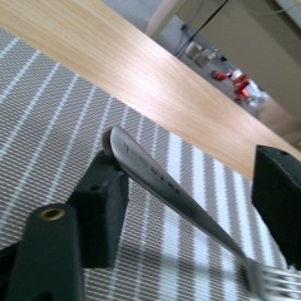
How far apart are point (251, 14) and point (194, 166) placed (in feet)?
4.242

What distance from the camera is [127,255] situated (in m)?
0.130

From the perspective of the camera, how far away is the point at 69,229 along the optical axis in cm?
6.2

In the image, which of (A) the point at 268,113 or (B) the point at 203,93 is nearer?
(B) the point at 203,93

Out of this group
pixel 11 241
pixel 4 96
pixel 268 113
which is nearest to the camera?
pixel 11 241

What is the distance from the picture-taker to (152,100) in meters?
0.214

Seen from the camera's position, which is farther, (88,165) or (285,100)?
(285,100)

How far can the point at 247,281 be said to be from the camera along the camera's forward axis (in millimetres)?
166

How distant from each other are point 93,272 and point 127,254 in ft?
0.063

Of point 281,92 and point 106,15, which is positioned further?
point 281,92

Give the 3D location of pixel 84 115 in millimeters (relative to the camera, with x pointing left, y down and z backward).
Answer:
(38, -20, -164)

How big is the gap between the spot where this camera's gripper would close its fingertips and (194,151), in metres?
0.100

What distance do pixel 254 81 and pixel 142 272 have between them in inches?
60.70

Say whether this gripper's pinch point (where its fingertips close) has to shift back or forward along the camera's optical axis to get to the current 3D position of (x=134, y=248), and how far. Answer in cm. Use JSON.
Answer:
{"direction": "forward", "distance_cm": 2.1}

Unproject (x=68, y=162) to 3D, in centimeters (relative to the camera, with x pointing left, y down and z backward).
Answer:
(4.1, 0.6, -14.0)

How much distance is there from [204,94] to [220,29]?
120.3 cm

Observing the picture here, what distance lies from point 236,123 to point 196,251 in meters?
0.168

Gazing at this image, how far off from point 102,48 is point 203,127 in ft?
0.348

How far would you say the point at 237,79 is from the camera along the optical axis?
220.1 centimetres

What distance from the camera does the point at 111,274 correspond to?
121mm

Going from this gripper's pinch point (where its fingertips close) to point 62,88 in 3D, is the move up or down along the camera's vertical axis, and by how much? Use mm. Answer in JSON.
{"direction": "up", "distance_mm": 44}

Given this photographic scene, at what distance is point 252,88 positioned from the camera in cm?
216.5

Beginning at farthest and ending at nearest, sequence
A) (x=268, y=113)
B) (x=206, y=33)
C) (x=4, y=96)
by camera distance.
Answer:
(x=268, y=113), (x=206, y=33), (x=4, y=96)

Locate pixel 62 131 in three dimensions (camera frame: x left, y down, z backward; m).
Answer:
(0.047, -0.010, -0.148)

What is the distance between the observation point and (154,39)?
1.509 metres

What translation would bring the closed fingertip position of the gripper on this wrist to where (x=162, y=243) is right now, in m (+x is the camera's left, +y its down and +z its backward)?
(0.010, 0.042, -0.033)

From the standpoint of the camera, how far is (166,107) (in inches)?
8.68
